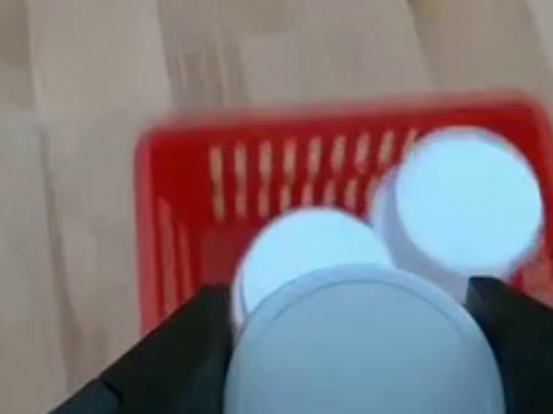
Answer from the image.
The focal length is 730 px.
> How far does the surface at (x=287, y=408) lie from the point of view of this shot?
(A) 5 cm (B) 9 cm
B
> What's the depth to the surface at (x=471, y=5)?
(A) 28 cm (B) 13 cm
A
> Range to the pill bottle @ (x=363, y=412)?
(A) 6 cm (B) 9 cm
B
